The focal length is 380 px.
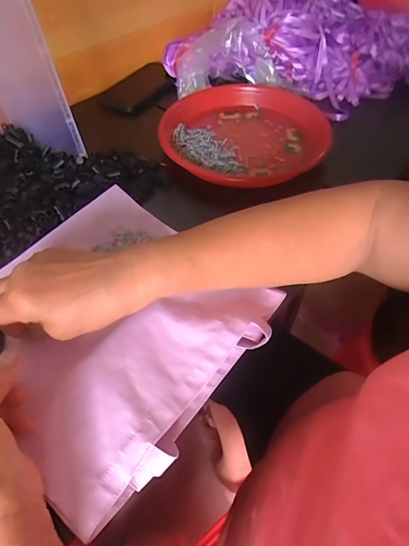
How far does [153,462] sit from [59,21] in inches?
24.39

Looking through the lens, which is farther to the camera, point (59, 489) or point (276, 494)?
point (276, 494)

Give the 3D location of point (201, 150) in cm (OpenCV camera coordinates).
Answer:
(-0.4, -17.2, 53.2)

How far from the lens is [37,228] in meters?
0.42

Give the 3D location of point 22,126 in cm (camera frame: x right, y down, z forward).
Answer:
(-25.6, -20.5, 53.1)

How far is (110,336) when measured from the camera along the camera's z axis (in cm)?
33.4

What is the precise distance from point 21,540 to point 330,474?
0.614 ft

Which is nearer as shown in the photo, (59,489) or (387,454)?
(387,454)

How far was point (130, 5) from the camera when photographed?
670mm

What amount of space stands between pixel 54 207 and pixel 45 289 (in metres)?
0.18

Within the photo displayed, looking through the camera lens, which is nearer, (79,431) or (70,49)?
(79,431)

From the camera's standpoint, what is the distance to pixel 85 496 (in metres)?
0.26

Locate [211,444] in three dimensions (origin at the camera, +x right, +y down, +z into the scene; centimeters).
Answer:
(1.8, 43.5, 95.9)

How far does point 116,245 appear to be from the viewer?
418 mm

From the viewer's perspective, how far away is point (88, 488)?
262mm

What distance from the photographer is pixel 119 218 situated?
43.9 centimetres

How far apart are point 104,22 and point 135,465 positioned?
74.7cm

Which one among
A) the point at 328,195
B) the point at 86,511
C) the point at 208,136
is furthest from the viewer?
the point at 208,136

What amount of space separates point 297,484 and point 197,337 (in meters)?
0.13

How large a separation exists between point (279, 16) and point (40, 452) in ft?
2.31

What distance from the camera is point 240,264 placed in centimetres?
31.0

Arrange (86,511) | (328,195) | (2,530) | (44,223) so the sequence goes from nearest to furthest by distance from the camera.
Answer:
(2,530) < (86,511) < (328,195) < (44,223)

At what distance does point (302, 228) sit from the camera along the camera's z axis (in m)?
0.32
